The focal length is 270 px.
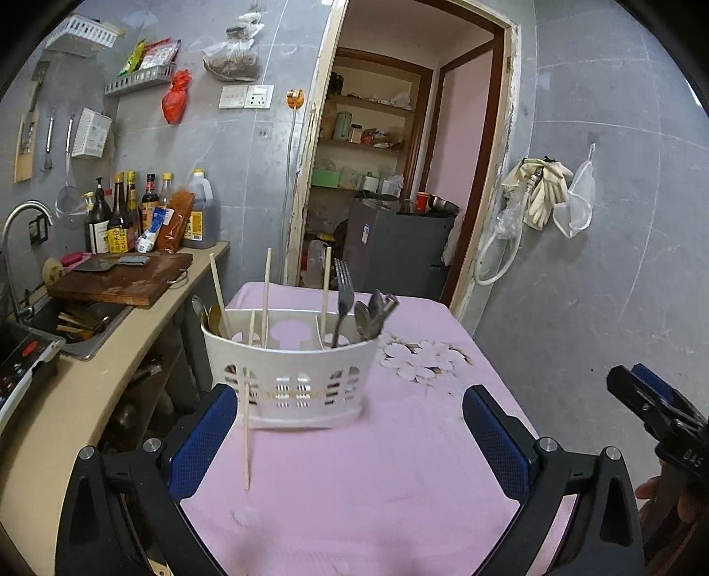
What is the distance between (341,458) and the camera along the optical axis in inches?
10.81

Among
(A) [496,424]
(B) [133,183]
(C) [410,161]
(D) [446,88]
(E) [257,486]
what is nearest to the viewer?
(A) [496,424]

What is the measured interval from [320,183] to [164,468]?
2063mm

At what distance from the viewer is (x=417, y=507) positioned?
0.221 metres

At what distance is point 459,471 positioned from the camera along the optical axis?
26.6 cm

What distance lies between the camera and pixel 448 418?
34.8 cm

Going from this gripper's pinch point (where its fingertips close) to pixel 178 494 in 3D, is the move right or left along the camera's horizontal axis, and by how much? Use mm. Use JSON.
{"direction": "left", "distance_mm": 51}

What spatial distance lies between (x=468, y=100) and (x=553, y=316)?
139.5 centimetres

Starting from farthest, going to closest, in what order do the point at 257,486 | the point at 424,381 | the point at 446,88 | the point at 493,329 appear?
1. the point at 446,88
2. the point at 493,329
3. the point at 424,381
4. the point at 257,486

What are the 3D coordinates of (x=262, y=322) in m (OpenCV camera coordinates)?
(-0.095, 0.015, 0.287)

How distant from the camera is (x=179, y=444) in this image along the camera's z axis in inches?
2.55

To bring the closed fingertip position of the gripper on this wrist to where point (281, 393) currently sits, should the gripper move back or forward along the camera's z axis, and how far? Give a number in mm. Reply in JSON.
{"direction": "forward", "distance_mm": 135}

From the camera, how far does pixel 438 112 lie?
5.184 feet

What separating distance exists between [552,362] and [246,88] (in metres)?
1.330

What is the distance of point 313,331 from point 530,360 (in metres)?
0.876

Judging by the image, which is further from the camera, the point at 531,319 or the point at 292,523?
the point at 531,319

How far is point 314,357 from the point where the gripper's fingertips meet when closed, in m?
0.123

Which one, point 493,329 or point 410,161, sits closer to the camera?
point 493,329

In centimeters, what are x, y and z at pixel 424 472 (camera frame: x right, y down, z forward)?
(8.5, 18.9, 26.5)

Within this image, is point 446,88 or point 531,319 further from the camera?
point 446,88

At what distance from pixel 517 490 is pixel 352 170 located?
7.473 ft

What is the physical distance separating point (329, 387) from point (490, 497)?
23.6cm

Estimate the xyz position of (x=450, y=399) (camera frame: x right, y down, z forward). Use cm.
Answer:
(15.3, 13.9, 38.2)

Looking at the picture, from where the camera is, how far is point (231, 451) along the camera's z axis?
253 millimetres

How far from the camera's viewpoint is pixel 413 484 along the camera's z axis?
250 mm

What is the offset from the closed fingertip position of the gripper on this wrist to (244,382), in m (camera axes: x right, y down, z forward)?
(-0.106, 0.039, 0.123)

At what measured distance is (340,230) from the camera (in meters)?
1.859
